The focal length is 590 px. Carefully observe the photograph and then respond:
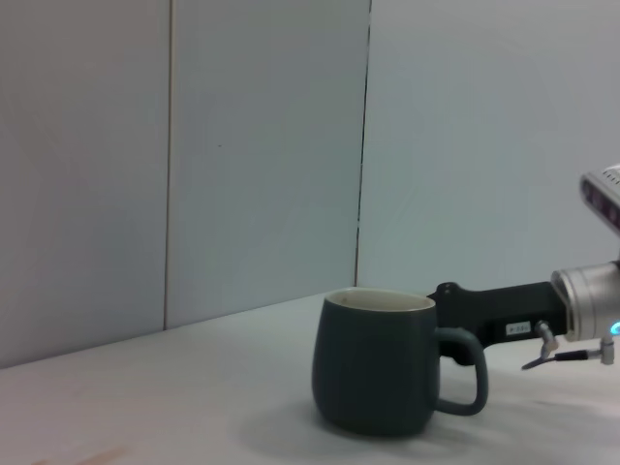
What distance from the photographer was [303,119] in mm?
815

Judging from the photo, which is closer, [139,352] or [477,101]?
[139,352]

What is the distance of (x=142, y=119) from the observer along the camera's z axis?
1.948ft

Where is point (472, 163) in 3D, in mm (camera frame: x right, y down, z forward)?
(245, -105, 861)

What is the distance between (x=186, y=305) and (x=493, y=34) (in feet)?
1.836

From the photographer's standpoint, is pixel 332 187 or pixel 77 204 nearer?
pixel 77 204

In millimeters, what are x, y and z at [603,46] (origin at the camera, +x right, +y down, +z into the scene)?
(381, -240, 759)

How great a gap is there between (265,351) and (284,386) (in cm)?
10.2

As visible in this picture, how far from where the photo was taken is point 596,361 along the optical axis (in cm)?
61.3

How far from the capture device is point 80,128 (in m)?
0.541

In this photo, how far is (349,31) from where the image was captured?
0.882m

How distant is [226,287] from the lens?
72.8 centimetres

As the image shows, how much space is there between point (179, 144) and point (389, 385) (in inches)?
14.22

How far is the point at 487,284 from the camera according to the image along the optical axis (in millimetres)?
863

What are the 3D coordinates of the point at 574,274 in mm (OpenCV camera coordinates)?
(203, 30, 446)

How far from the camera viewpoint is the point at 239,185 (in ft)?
2.371

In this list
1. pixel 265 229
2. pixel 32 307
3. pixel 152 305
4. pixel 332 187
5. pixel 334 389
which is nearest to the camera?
pixel 334 389

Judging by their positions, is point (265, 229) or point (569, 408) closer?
point (569, 408)

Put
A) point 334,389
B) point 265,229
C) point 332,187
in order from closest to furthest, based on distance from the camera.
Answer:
point 334,389
point 265,229
point 332,187

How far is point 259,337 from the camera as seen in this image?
648 mm

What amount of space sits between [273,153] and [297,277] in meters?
0.188

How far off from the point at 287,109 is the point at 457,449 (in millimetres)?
511

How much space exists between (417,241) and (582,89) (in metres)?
0.309
